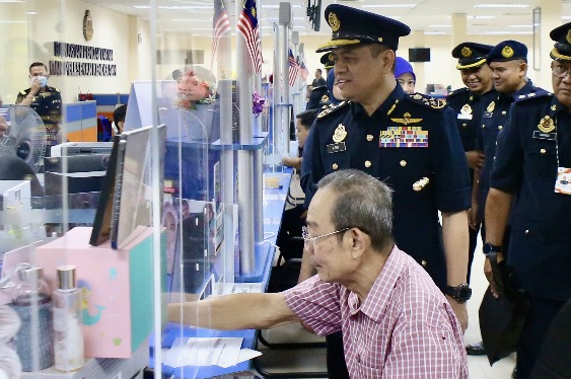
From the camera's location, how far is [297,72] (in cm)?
978

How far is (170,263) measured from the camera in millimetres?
1420

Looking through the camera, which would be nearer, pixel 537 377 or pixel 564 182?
pixel 537 377

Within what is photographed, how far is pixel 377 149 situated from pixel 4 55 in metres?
1.26

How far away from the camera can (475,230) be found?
4.43m

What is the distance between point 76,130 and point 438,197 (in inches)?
47.9

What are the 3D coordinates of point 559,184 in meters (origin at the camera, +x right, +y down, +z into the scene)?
(0.86, -0.01, 2.44)

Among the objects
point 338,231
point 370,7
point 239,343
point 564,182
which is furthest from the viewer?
point 370,7

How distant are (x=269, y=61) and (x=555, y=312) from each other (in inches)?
359

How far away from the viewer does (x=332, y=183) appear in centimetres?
167

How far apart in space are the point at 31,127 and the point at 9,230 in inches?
65.6

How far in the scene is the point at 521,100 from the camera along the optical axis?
8.68 feet

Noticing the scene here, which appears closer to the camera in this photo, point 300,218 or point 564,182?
point 564,182

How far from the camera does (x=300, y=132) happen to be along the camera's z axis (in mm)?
5358

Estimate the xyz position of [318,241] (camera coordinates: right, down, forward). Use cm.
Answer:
(7, 11, 165)

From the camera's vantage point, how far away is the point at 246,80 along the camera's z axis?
9.05 ft

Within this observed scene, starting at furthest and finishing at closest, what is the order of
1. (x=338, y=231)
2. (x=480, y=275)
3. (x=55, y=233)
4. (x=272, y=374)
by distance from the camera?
1. (x=480, y=275)
2. (x=272, y=374)
3. (x=338, y=231)
4. (x=55, y=233)

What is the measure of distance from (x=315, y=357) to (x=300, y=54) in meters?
7.84

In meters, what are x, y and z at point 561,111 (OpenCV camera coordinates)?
(0.89, -0.25, 2.52)

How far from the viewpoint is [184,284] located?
1.55 metres

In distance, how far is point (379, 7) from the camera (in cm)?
1547

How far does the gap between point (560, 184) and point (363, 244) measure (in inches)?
42.6

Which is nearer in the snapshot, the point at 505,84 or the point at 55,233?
the point at 55,233
